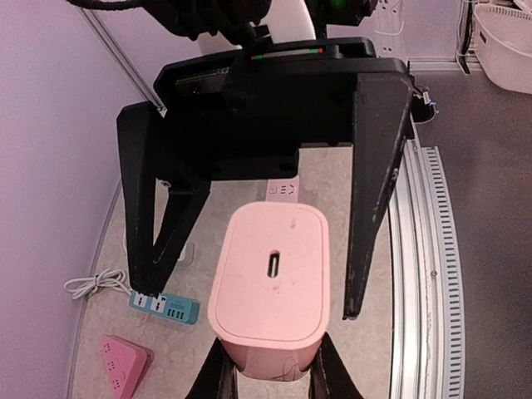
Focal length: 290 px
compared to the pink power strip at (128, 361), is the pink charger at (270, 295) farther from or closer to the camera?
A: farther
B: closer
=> B
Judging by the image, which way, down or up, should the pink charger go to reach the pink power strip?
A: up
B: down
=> B
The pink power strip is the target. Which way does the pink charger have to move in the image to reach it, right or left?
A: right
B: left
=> B
